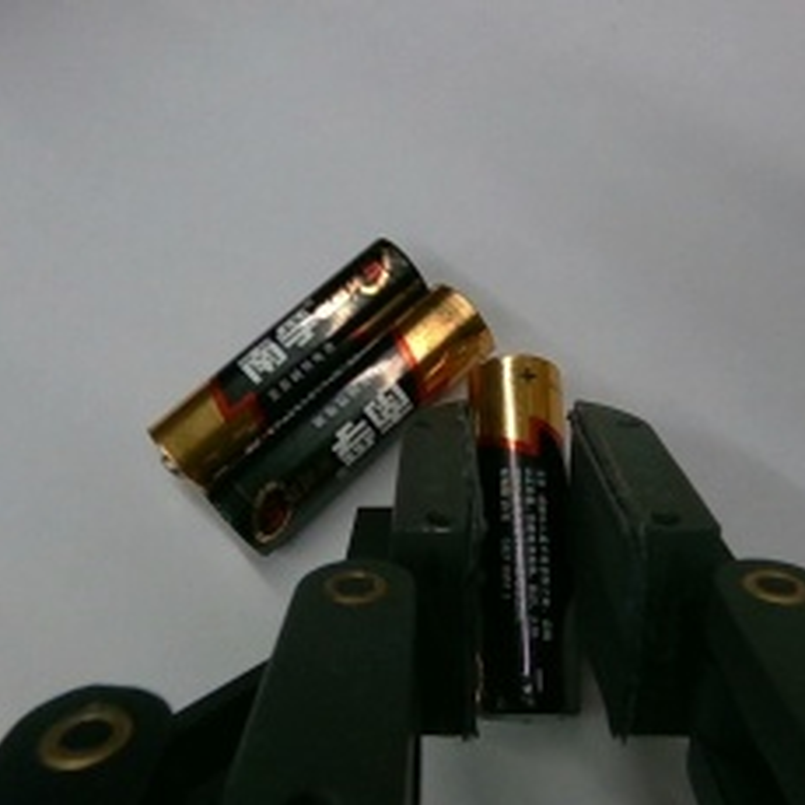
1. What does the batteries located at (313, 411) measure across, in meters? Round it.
0.01 meters.
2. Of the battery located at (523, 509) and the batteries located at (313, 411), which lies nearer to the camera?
The battery.
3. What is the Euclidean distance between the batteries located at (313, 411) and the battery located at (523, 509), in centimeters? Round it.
4 centimeters.
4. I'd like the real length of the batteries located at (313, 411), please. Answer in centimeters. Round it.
5 centimeters.
